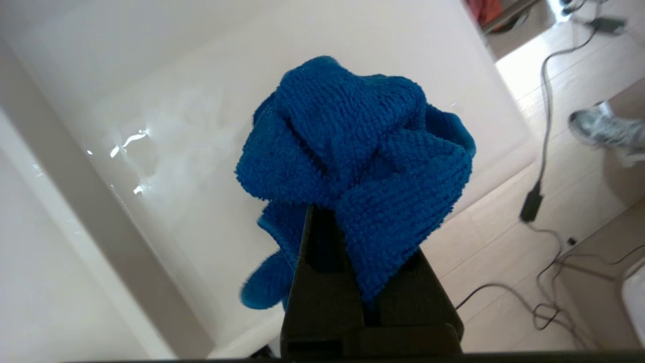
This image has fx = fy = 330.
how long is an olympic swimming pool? 50 metres
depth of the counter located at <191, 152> 294 millimeters
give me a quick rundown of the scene A dark gripper is in front of a crumpled blue cloth, above a smooth white surface with a small shiny wet-looking patch on it. Off to the right there's a light floor with black cables running across it and part of a shoe.
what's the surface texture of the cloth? Fuzzy, ribbed terry-like texture
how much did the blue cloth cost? Can't tell from a photo
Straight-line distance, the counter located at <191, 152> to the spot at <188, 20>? 120 millimeters
